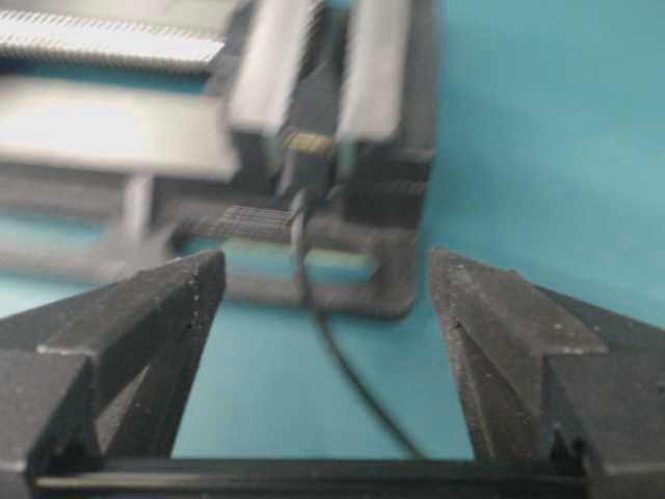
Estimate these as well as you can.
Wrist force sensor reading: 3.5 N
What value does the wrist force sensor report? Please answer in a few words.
3.5 N
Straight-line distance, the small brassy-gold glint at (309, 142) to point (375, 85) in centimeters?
3.4
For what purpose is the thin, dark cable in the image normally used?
Carrying electrical power or data
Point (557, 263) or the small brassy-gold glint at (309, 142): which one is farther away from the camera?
point (557, 263)
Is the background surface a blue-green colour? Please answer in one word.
Yes
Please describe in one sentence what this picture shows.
A blurred view past two dark gripper fingers shows a dark cable leading to a connector held in a vise-like metal fixture on a teal surface.
